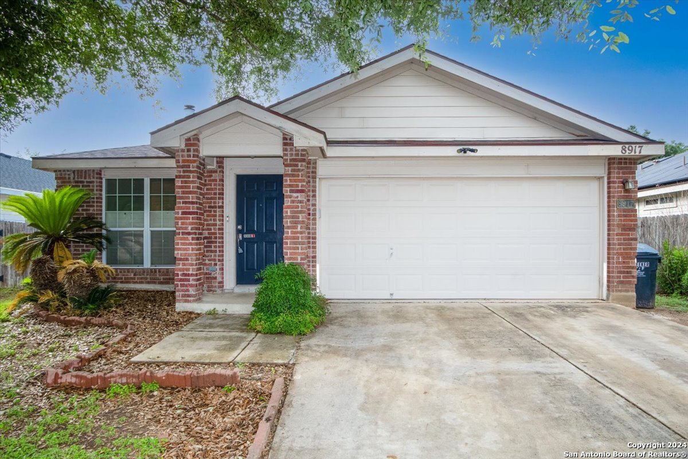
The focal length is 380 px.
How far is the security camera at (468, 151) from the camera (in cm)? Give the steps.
Edges: (456, 150), (477, 150)
Physical span ≈ 37.9 cm
Span in pixels = 477 - 456 = 21 px
Depth = focal length × physical span / span in pixels = 380 × 37.9 / 21 = 685.8 cm
